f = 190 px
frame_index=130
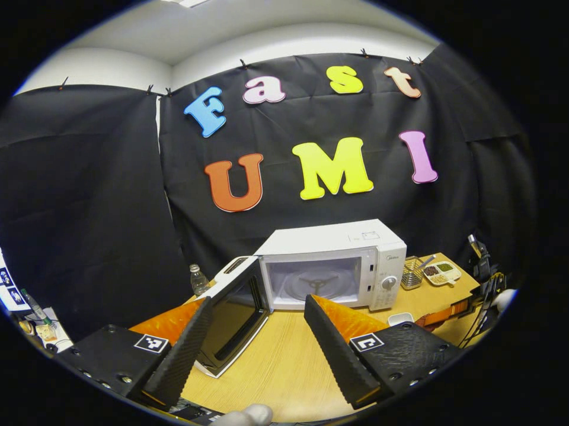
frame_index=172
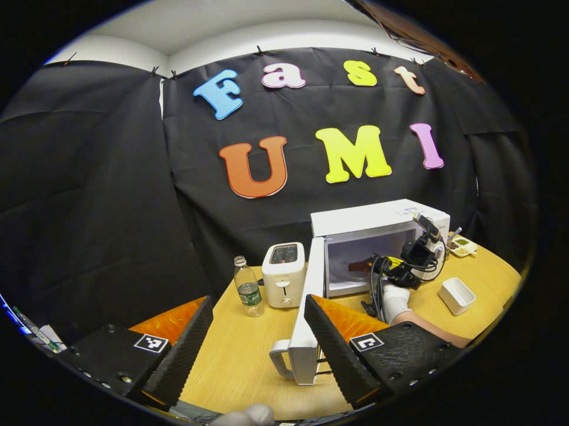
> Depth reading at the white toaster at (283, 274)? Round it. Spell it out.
forty-five centimetres
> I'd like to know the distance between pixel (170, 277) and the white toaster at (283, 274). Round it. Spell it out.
fifty-five centimetres
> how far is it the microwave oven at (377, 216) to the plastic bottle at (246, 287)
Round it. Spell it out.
forty-two centimetres
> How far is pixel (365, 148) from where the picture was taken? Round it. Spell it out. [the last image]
eighty centimetres
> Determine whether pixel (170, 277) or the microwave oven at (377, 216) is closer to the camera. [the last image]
the microwave oven at (377, 216)
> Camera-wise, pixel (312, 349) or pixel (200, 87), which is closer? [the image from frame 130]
pixel (312, 349)
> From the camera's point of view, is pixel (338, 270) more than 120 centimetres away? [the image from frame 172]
no
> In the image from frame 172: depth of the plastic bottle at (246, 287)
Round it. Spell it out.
forty-three centimetres
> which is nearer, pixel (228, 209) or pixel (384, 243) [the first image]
pixel (384, 243)
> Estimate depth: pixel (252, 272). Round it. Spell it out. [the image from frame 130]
forty-four centimetres
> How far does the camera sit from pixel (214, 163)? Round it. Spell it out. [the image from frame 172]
seventy-eight centimetres
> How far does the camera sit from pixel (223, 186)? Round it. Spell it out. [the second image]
eighty centimetres
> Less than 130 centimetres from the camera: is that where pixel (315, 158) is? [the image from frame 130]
yes
